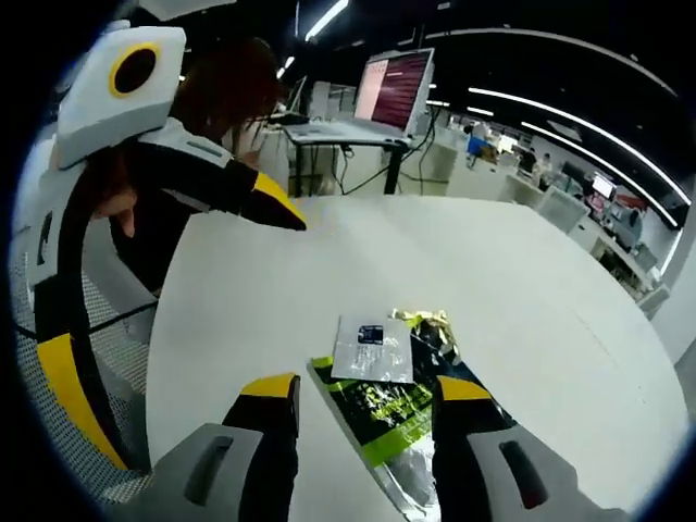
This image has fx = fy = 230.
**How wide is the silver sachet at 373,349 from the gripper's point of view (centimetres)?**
7 centimetres.

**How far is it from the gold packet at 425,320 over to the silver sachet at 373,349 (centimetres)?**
7 centimetres.

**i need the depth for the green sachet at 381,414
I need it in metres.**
0.14 metres.

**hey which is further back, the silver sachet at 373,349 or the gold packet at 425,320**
The gold packet.

